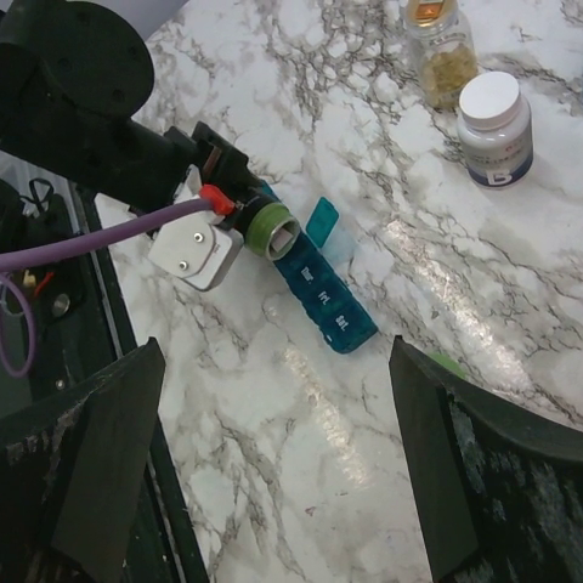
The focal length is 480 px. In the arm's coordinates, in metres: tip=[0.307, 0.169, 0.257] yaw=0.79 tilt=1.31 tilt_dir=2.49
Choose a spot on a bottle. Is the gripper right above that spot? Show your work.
Bottle: pixel (494, 114)
Spot straight below the gripper: (428, 437)
Offset right in the image ≈ 0.086 m
Offset up in the image ≈ 0.192 m
Image right, in the arm's axes = (cos(yaw), sin(yaw)) = (cos(0.79), sin(0.79)) = (0.704, 0.710)
Image up, in the arm's axes = (-sin(yaw), cos(yaw)) = (-0.710, 0.704)
Move = offset right × image right + offset up × image up = 0.086 × (0.704, 0.710) + 0.192 × (-0.710, 0.704) = (-0.076, 0.196) m
Target = tip + move = (0.307, 0.169) + (-0.076, 0.196) = (0.231, 0.365) m
Length of the move = √((-0.076)² + 0.196²) = 0.210 m
Lined up (within 0.02 m)? 0.210 ≥ 0.02, so no
